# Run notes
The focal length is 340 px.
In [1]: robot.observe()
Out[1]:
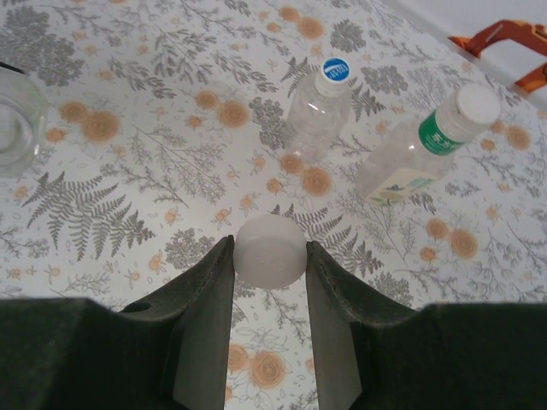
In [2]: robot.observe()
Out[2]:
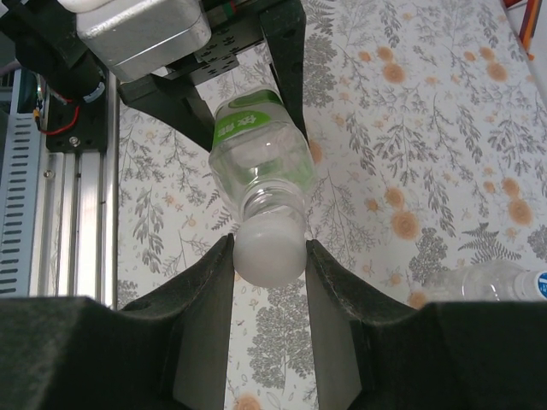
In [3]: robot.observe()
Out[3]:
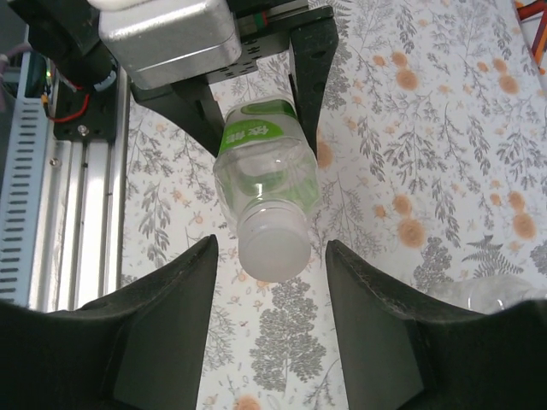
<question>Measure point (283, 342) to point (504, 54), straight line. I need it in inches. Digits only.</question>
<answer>25.5</answer>
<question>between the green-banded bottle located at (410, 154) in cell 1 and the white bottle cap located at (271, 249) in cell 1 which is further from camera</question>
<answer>green-banded bottle</answer>
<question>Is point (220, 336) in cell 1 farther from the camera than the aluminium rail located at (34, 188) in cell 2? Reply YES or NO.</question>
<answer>NO</answer>
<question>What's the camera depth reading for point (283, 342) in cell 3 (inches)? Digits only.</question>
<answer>15.6</answer>
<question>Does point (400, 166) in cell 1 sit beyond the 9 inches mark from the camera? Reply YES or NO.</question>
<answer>YES</answer>
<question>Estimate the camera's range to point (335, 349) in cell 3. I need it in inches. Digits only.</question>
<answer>15.9</answer>
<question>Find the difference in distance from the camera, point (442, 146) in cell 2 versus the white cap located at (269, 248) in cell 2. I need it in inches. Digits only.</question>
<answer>15.1</answer>
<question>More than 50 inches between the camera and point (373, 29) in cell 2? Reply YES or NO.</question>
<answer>NO</answer>
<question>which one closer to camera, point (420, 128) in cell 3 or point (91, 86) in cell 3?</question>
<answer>point (91, 86) in cell 3</answer>
